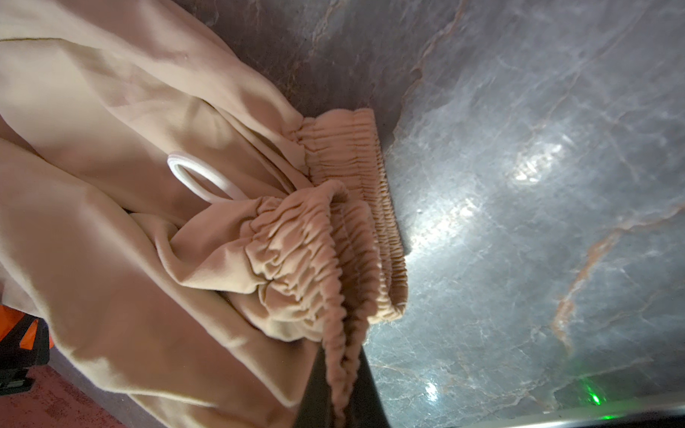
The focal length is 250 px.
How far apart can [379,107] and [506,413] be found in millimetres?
244

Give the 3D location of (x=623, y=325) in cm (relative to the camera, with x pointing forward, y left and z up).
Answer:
(14.6, -15.5, -5.7)

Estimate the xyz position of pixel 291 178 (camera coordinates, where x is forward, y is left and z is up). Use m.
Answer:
(0.129, 0.026, 0.017)

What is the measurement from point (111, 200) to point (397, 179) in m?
0.180

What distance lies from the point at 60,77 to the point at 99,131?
0.105ft

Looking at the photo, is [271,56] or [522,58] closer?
[522,58]

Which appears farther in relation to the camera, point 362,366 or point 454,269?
point 454,269

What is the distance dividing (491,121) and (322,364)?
11.9cm

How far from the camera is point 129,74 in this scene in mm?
132

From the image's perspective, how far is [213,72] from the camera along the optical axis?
0.114 meters

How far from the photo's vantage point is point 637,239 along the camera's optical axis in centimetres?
12.5

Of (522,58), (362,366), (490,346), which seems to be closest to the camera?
(362,366)

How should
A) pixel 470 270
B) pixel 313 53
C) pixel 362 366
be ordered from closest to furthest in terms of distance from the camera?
pixel 362 366 < pixel 313 53 < pixel 470 270

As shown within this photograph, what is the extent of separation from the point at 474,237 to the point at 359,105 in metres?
0.094

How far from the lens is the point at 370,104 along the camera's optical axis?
0.130 meters

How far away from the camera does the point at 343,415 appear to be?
0.064m

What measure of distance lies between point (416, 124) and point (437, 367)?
175 mm

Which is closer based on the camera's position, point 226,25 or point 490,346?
point 226,25

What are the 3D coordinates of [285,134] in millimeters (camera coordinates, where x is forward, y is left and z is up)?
(128, 29, 38)

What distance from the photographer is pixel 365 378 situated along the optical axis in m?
0.074

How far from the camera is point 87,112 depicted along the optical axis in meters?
0.151

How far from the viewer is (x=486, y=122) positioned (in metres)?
0.120

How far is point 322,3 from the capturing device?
0.116 m
